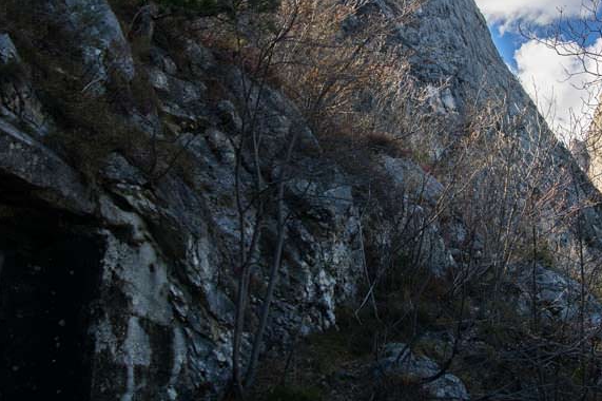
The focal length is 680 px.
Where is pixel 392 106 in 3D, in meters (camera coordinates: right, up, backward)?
(1.49, 1.53, -10.86)

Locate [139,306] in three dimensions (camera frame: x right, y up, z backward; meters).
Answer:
(-1.05, -0.69, -4.77)

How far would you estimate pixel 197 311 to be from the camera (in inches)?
207

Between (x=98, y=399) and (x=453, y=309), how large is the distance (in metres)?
4.43

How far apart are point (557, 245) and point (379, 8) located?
31.7 ft

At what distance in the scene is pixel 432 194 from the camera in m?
9.20

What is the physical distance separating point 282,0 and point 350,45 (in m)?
1.73

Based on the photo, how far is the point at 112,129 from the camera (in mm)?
5097

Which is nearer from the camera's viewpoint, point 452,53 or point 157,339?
point 157,339

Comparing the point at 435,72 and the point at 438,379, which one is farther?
the point at 435,72

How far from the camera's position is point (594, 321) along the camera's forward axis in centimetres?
824

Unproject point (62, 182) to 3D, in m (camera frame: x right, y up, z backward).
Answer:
(-1.46, 0.13, -4.46)

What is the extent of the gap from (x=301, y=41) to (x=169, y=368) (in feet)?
10.2

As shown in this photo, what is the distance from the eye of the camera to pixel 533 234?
682cm

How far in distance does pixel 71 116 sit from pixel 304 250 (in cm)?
273

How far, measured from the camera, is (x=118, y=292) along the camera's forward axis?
466cm

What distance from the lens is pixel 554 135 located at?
26.4 ft

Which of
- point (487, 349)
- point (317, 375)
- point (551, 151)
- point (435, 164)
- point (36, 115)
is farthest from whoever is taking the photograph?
point (435, 164)

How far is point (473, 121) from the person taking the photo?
36.1ft

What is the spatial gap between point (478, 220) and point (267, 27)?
3266mm

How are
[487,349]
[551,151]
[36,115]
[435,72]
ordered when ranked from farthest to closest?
[435,72]
[551,151]
[487,349]
[36,115]

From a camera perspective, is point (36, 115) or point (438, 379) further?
point (438, 379)

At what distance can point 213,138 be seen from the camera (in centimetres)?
685
